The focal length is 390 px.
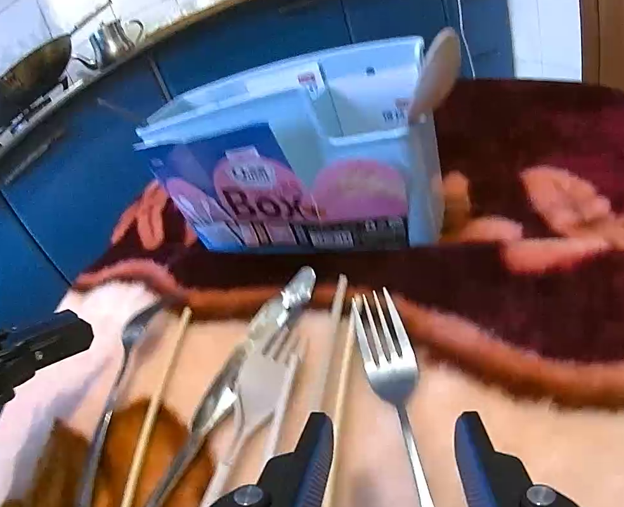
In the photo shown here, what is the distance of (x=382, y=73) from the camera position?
0.22m

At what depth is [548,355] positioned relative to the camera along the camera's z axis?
0.14 meters

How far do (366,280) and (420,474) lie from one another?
0.11 meters

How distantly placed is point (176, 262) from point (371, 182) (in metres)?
0.18

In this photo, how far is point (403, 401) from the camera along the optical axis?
0.503 feet

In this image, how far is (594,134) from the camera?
0.859 feet

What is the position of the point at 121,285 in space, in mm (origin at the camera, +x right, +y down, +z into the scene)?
(-176, 21, 326)

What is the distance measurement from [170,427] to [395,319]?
0.444 ft

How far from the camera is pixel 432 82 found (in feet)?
0.49

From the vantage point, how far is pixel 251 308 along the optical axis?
0.762 ft

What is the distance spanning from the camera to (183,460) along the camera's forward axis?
168 mm

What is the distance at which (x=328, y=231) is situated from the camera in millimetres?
236

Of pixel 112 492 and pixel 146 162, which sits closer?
pixel 112 492

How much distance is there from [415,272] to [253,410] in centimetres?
11.2

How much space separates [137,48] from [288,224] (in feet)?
2.08

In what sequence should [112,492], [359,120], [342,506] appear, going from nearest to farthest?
1. [342,506]
2. [112,492]
3. [359,120]

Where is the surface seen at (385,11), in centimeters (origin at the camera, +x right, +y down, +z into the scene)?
(15.5, -66.4, 89.5)

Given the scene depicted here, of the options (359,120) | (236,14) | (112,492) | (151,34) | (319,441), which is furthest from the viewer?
(236,14)

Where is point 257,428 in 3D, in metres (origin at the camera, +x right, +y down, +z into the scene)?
(-0.028, 0.081, 0.171)

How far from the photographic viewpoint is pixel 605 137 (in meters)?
0.25

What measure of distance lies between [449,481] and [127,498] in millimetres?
165

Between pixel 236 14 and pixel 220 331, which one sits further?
pixel 236 14
